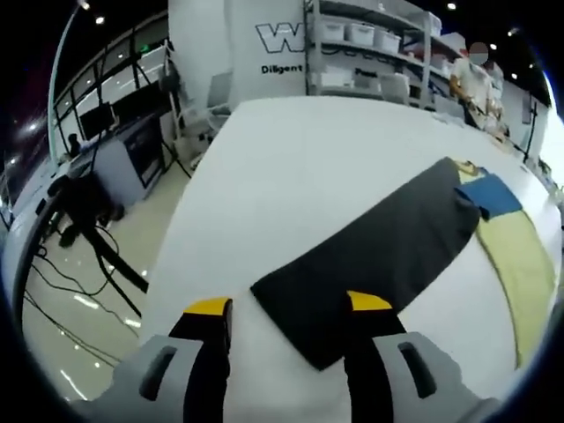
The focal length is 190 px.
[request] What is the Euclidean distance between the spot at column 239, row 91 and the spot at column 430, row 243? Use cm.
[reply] 255.2 cm.
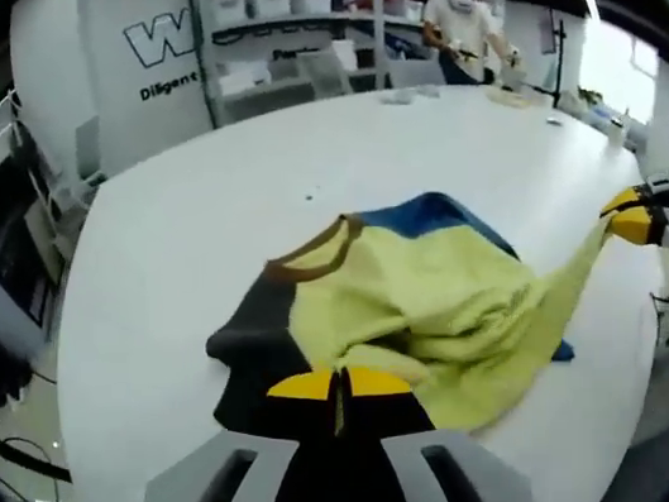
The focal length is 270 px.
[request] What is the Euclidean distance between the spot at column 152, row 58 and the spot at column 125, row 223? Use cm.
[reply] 213.8 cm.
